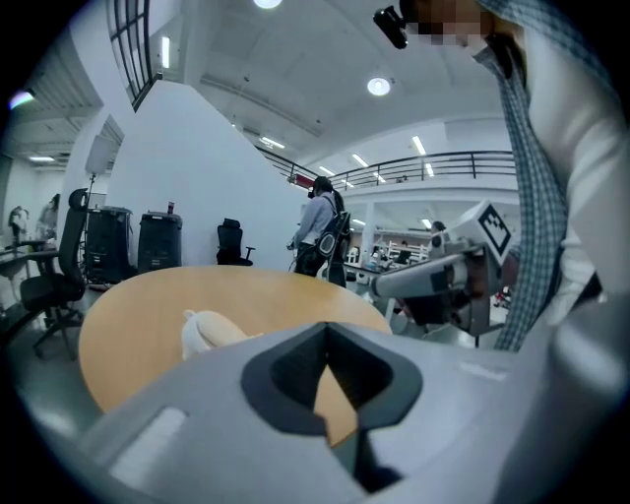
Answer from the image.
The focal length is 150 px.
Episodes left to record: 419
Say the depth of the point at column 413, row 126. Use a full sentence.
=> The point at column 413, row 126 appears at a camera distance of 3.02 metres.
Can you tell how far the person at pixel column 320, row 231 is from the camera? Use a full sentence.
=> Judging by eye, the person at pixel column 320, row 231 is 1.17 metres from the camera.
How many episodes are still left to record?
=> 419 episodes
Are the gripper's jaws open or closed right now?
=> They look partly open.
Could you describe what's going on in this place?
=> This is a fisheye view of a large, bright indoor workspace with a round wooden table in front of the gripper and a pale object lying on it. One person stands close by on the right in a checked garment, and another stands beyond the table with gear on their back. Office chairs, dark cases and a railed upper level fill the background.
